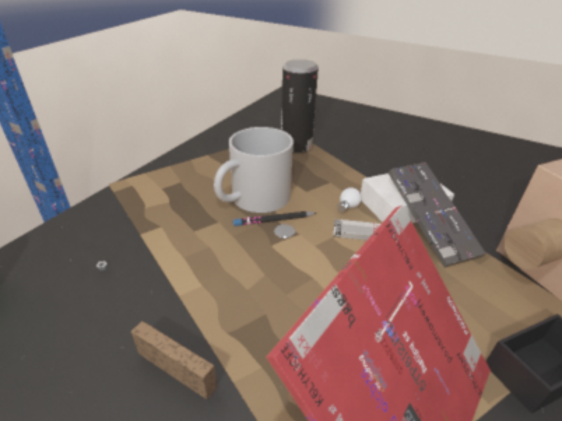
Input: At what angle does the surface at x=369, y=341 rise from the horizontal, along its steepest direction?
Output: 50°.
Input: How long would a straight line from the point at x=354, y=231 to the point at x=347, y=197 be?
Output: 2.2 inches.
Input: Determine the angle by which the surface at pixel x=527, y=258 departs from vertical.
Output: 0°.
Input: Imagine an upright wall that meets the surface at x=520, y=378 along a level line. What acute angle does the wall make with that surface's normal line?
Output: 90°.
